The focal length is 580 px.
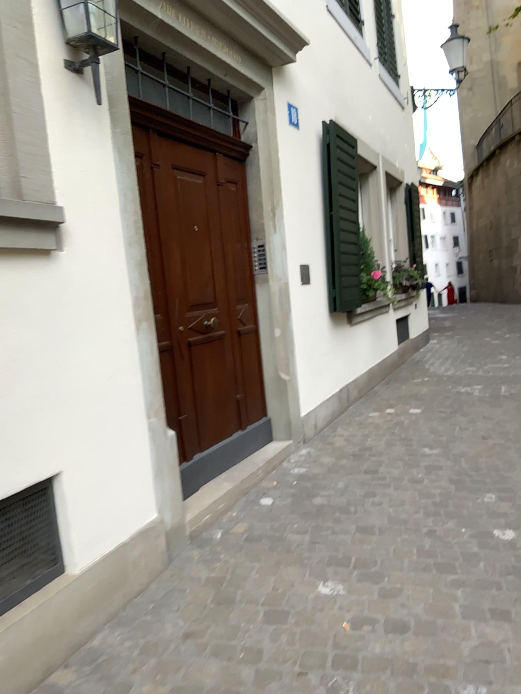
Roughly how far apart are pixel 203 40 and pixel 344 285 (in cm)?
234

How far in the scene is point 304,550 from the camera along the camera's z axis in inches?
100

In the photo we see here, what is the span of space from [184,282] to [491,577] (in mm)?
2000

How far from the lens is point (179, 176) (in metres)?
3.13

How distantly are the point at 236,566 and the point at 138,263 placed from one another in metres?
1.35

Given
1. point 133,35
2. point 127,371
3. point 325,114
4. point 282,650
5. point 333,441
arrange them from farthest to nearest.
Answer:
point 325,114
point 333,441
point 133,35
point 127,371
point 282,650

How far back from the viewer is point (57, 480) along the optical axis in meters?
1.99

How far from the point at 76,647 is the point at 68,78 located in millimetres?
2025

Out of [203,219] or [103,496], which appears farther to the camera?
[203,219]

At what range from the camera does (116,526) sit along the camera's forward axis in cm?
227

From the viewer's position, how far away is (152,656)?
1.88 meters

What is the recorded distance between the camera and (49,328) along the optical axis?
1.98 metres

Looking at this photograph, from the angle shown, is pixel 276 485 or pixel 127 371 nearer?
pixel 127 371

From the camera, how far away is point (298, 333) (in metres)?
4.08

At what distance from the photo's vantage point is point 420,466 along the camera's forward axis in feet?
11.4

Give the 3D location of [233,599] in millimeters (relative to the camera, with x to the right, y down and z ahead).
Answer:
(-98, 983, 2203)

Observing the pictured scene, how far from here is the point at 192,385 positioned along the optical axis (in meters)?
3.16

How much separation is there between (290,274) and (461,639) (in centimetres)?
262

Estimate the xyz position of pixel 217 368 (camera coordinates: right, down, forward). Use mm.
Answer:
(-248, 173, 3432)

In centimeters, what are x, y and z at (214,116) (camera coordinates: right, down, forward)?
(-27, -135, 352)

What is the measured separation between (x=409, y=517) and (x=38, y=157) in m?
2.23

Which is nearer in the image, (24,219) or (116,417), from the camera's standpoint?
(24,219)

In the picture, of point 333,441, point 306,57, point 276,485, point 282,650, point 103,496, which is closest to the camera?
point 282,650
